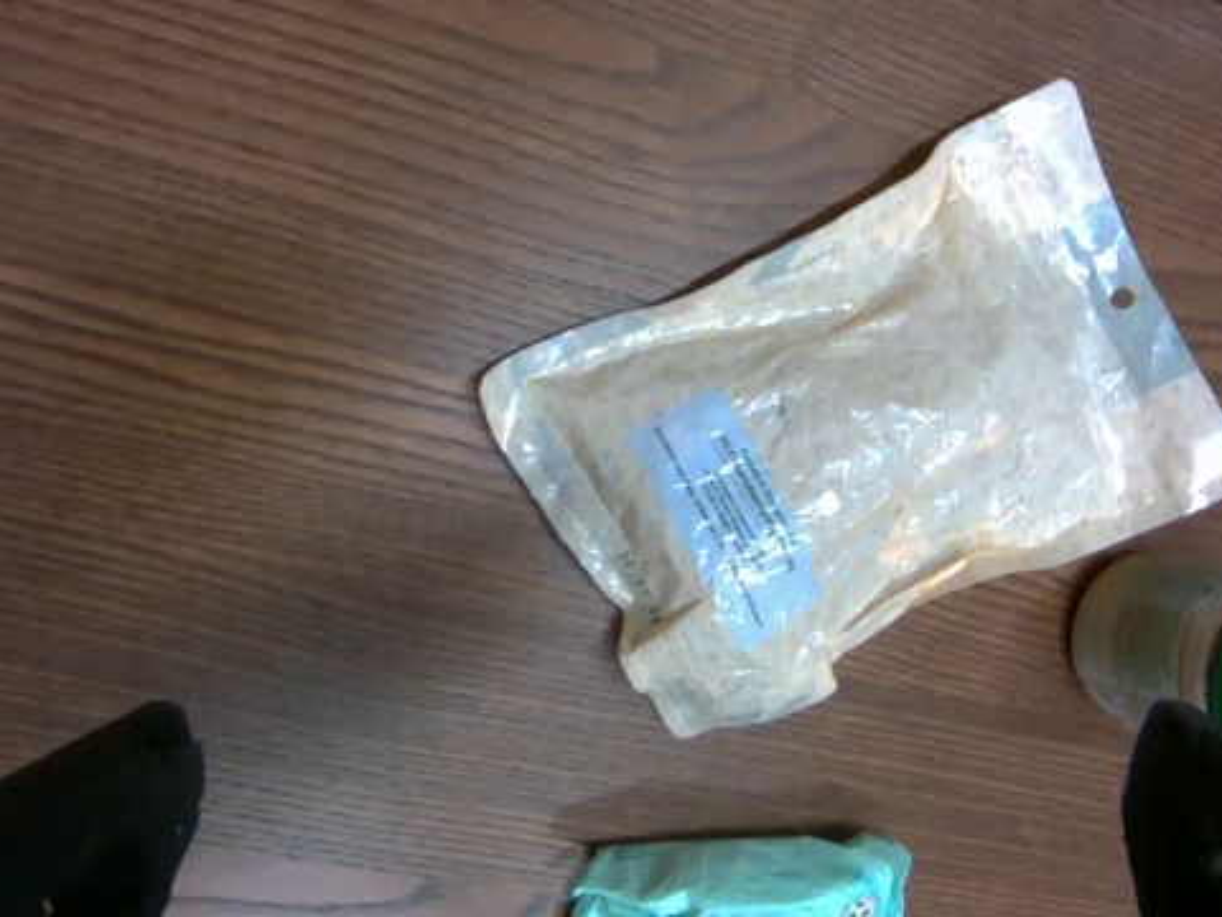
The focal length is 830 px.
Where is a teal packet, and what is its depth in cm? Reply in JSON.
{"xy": [798, 877], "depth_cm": 27.6}
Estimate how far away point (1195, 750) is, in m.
0.08
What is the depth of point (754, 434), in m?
0.26
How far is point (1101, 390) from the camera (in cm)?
28.3
